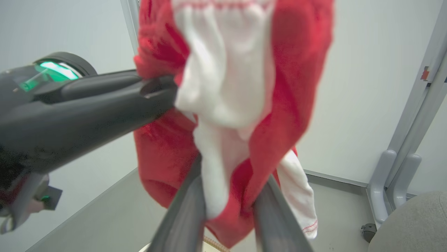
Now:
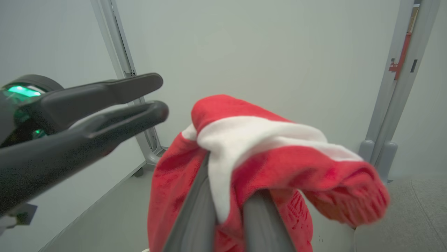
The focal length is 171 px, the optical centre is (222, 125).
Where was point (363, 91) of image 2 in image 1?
[390, 99]
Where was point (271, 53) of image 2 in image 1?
hidden
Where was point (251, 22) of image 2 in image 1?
hidden
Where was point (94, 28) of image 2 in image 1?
[117, 16]
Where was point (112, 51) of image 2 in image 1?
[132, 40]
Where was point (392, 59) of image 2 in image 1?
[426, 67]
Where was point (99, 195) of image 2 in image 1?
[110, 182]
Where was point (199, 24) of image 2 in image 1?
hidden
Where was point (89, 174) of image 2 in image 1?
[102, 160]
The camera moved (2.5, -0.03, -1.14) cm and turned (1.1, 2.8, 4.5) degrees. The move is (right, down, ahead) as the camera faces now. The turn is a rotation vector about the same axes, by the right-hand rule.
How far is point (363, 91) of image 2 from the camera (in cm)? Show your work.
Same point in image 1: (390, 99)
Lens distortion: too large to triangulate
Estimated depth ≈ 51.6 cm
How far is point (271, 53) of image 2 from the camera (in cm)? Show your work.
Same point in image 1: hidden, so can't triangulate
Estimated depth ≈ 56.4 cm
